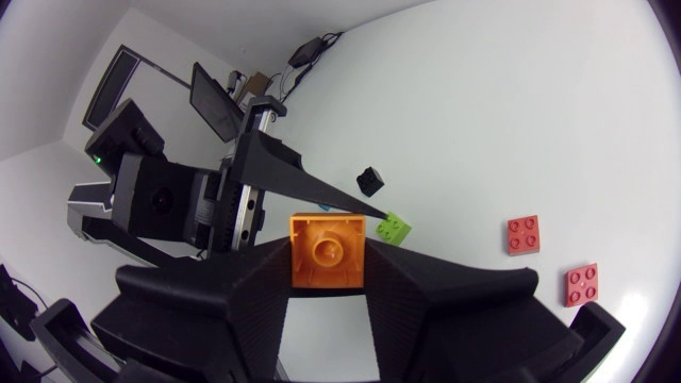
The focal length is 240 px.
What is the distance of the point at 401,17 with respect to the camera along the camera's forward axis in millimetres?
563

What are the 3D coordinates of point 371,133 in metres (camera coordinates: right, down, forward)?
(0.073, -0.083, 0.427)

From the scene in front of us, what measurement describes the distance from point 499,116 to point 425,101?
0.138 m

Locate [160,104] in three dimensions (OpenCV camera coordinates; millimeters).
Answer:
(-1892, -826, 2100)

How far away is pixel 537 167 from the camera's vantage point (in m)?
0.184

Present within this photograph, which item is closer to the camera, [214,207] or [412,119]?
[214,207]

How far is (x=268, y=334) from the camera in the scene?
6.3 cm

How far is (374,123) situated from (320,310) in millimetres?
331

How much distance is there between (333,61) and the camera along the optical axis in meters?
0.780

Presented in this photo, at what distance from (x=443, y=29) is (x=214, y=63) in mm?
2678

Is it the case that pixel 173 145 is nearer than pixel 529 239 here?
No

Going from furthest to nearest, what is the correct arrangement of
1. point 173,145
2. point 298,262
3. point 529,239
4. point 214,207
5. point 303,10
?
point 173,145
point 303,10
point 529,239
point 214,207
point 298,262

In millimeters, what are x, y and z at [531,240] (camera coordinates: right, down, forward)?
(173, 53, 151)

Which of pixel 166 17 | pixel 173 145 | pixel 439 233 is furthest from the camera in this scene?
pixel 173 145

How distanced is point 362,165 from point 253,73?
2.355 m

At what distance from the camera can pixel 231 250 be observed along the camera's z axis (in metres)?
0.139

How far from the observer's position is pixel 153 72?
197.2 centimetres

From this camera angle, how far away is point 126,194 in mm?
90

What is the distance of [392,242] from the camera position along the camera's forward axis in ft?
0.898

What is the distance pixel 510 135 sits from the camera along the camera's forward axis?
0.732 ft

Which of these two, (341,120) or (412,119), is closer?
(412,119)

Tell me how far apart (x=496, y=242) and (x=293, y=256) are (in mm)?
202
